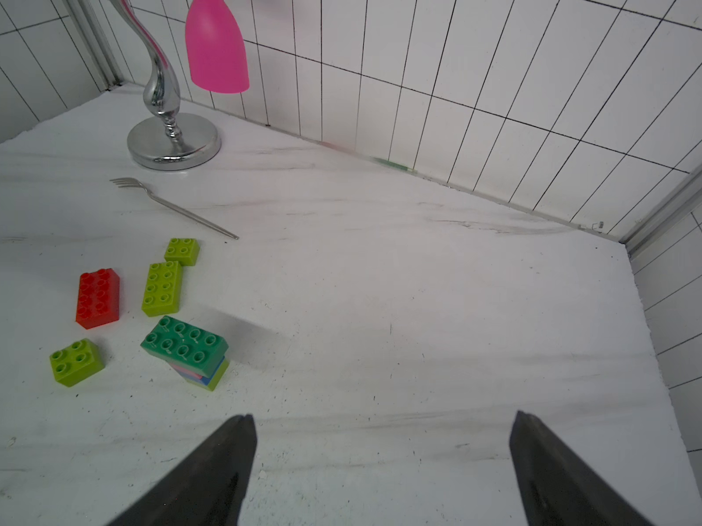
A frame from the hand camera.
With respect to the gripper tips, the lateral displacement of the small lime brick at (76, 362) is 31.5 centimetres to the left.
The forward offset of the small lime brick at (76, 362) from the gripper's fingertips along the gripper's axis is 16.1 centimetres.
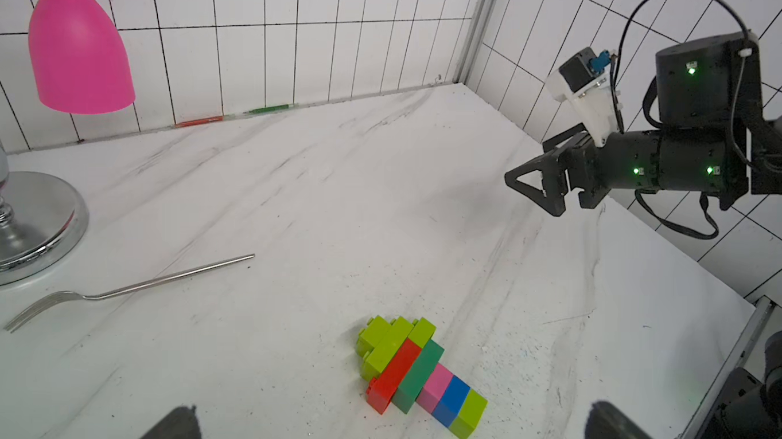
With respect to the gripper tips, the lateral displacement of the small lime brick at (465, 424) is 7.6 centimetres to the right.
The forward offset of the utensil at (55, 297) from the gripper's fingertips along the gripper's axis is 23.2 centimetres.
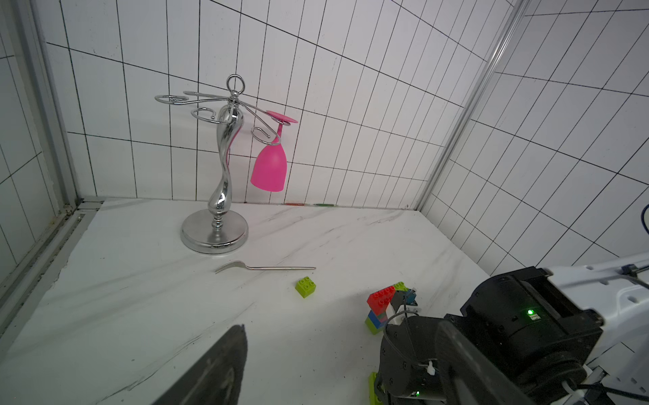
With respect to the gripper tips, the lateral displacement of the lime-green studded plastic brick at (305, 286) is 6.5 centimetres to the left.
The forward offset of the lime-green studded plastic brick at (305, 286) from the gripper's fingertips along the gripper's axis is 29.8 centimetres.
